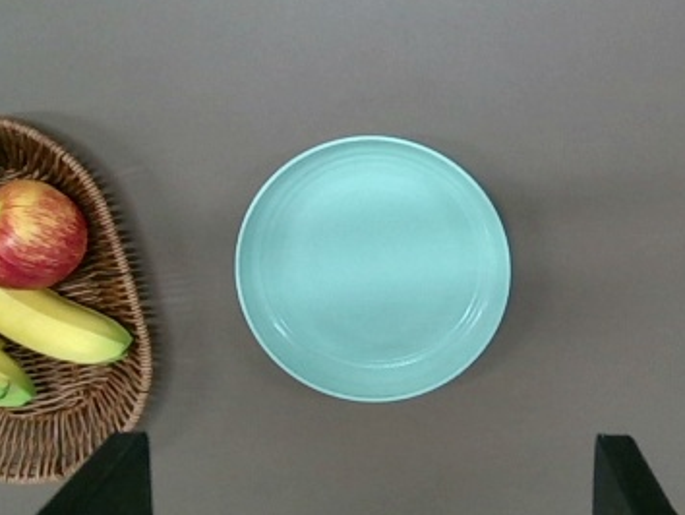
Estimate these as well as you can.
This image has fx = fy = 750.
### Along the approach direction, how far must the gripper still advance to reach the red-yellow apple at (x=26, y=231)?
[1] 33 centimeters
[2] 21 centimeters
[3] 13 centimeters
1

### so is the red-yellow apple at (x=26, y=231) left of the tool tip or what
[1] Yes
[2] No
1

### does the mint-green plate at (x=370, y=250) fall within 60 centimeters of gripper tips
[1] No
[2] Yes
2

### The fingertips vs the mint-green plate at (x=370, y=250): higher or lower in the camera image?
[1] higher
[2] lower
2

